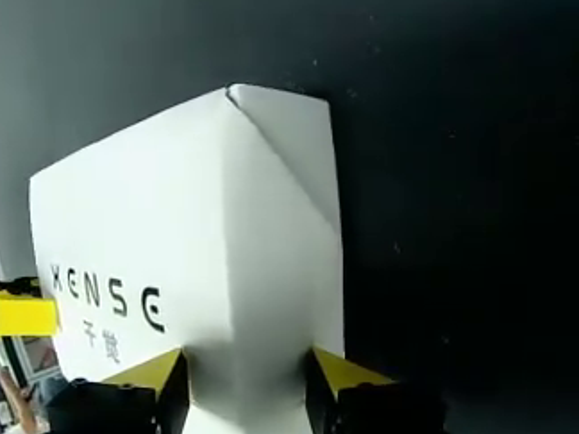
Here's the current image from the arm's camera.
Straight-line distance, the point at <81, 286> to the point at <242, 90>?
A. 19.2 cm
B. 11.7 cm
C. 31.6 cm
B
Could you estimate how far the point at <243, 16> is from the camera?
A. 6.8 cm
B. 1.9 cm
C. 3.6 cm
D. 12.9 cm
D
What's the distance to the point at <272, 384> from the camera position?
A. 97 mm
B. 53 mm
A
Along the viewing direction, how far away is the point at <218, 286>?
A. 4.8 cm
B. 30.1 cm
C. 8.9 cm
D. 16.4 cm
C
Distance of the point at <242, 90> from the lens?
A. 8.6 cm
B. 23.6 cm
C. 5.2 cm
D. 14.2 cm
A
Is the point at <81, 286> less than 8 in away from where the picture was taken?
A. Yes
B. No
A
